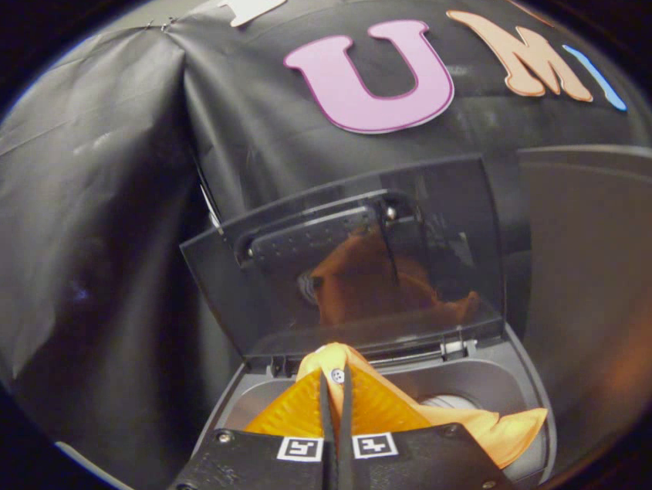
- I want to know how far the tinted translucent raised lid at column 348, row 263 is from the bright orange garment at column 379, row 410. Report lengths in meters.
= 0.156
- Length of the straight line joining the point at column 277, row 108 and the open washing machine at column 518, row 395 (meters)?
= 0.606
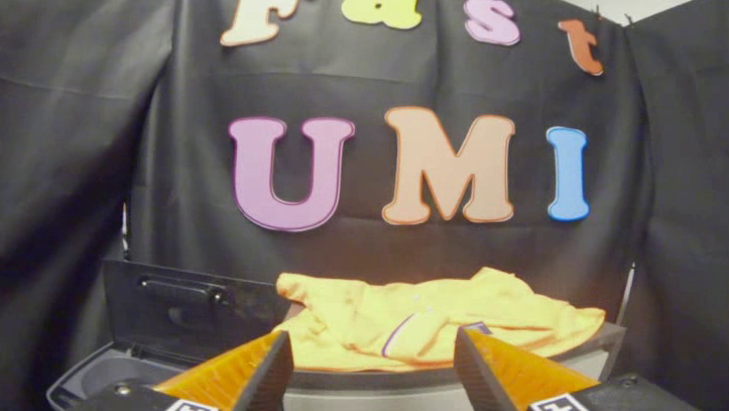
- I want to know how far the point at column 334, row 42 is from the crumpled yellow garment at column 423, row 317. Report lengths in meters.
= 0.775
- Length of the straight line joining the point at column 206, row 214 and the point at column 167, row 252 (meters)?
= 0.155
